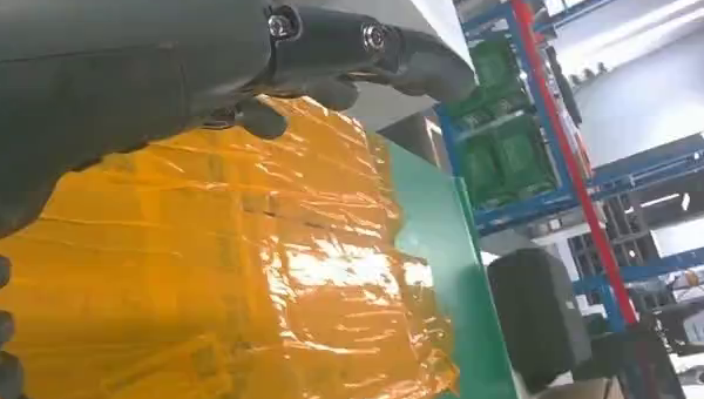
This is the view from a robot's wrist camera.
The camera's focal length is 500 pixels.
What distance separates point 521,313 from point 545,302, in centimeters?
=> Looks like 4.2 cm.
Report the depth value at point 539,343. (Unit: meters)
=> Its depth is about 0.779 m.
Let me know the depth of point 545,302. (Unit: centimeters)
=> 79.0 cm, roughly.
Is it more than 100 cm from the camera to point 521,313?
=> No.
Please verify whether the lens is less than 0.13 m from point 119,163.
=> No.
